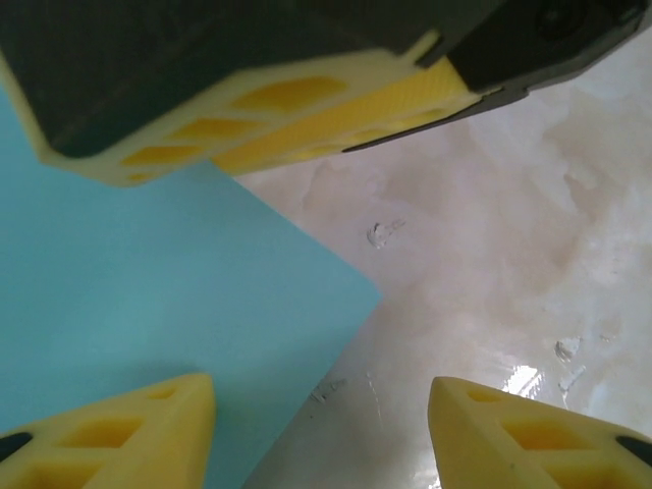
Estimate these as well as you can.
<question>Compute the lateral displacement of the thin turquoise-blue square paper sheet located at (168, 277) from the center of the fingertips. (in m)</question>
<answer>Estimate: 0.047 m left.</answer>
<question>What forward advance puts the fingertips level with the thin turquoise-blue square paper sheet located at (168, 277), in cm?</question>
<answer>Around 3.7 cm to go.</answer>
